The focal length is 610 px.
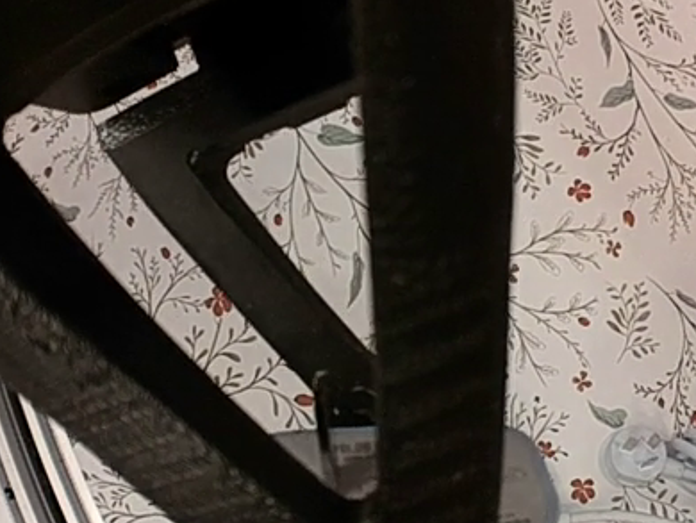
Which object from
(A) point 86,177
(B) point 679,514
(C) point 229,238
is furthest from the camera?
(A) point 86,177

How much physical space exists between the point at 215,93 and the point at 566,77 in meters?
0.385

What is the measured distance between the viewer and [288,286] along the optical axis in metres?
0.100

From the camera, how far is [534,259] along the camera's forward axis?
14.92 inches

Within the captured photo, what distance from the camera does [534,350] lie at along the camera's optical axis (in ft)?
1.189

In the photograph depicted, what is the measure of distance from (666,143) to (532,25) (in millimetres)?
137

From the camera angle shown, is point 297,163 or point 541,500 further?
point 297,163

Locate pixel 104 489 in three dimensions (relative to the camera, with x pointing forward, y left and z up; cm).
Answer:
(34.7, 15.6, -14.3)

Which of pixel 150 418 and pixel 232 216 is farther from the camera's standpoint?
pixel 232 216

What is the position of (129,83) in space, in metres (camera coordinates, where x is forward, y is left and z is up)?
(0.095, 0.037, 0.030)

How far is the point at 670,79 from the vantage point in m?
0.417

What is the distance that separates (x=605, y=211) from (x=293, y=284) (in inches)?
13.47

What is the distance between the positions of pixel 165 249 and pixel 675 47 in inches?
16.63

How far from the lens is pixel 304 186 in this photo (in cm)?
40.0

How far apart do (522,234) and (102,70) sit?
0.335 metres

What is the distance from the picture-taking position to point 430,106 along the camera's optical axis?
37 millimetres

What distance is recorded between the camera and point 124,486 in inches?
13.61

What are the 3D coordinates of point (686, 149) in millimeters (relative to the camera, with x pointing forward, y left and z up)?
(399, -250, 85)

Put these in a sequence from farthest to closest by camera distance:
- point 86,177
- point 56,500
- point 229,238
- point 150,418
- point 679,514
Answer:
point 86,177 → point 56,500 → point 679,514 → point 229,238 → point 150,418

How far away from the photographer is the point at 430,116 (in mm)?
38

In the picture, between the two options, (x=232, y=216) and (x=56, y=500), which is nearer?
(x=232, y=216)

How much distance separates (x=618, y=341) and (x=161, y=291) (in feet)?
0.972

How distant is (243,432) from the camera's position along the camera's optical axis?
0.051m
